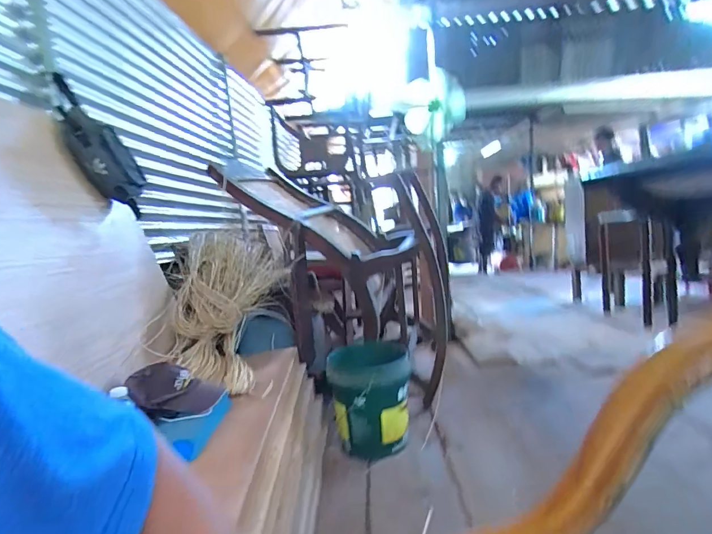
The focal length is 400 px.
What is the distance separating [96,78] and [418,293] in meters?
1.723

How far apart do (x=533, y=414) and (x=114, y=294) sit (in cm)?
149.4

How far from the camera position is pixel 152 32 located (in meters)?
2.060

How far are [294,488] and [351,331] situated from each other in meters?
1.636

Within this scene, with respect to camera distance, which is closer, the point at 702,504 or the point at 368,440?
the point at 702,504

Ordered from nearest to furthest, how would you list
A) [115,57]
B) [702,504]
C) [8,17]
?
1. [702,504]
2. [8,17]
3. [115,57]

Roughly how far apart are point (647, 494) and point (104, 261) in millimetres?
1638

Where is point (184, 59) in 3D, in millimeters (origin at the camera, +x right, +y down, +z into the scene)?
(-1015, -1225, 2388)

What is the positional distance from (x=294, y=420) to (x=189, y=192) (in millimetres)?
1609

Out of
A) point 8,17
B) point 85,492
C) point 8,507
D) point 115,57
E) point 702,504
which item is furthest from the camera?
point 115,57

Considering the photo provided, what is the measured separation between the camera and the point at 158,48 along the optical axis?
213.9cm

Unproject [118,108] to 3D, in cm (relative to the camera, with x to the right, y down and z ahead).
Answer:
(-102.1, -68.0, 173.5)

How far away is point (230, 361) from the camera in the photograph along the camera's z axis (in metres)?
1.299

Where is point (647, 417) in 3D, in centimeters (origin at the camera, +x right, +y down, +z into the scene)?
(25.6, 13.3, 35.3)

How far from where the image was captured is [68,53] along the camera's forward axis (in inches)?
58.98

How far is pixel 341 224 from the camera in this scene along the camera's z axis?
2.209 meters

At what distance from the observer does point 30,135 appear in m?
1.155

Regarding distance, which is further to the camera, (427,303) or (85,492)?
(427,303)

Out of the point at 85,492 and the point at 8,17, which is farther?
the point at 8,17

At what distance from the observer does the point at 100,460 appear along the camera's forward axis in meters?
0.228

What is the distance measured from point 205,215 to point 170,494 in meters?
2.366

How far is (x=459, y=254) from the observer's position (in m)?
2.605

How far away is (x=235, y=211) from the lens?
2.808 m
